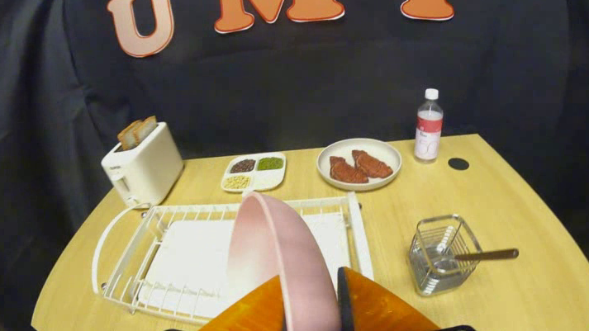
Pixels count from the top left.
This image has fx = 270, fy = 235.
Prompt: Who is nearer to the camera, the spot at pixel (363, 101) or the spot at pixel (361, 254)? Return JSON.
Response: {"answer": "spot at pixel (361, 254)"}

Prompt: whats closer to the camera the spot at pixel (210, 91) or the spot at pixel (395, 4)
Return JSON.
Response: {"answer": "spot at pixel (395, 4)"}

Prompt: Let me know the depth of the spot at pixel (258, 134). Answer in centimetres. Roughly is fine. Return JSON.
Response: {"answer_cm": 82}

Prompt: What's the depth to the spot at pixel (486, 63)? Answer in centimetres. Roughly is fine. Return JSON.
Response: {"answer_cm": 57}

Prompt: the depth at the spot at pixel (421, 4)? Answer in centimetres. Roughly is fine. Return JSON.
Response: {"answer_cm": 51}

